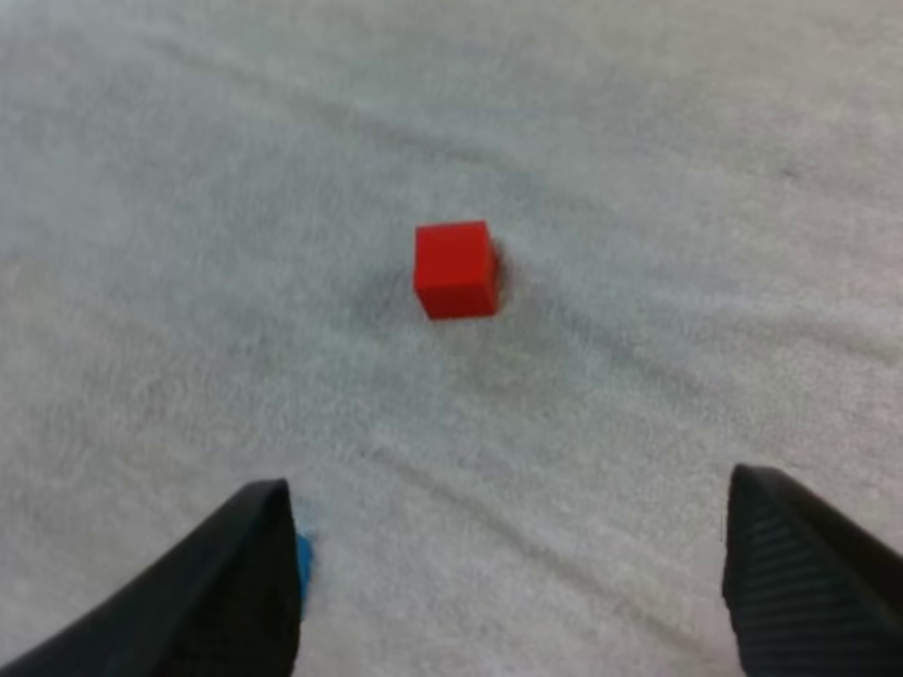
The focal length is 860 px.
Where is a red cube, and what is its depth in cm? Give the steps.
Pixel: (456, 254)
Edges: (451, 223), (457, 316)
Apparent size = sqrt((457 - 451)^2 + (316 - 223)^2) = 93 px
True size ≈ 5.1 cm
Distance from the camera = focal length * true size / apparent size = 860 * 5.1 / 93 = 47.2 cm
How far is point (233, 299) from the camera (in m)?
0.518
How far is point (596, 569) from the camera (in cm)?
41.3
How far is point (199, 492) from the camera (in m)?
0.463
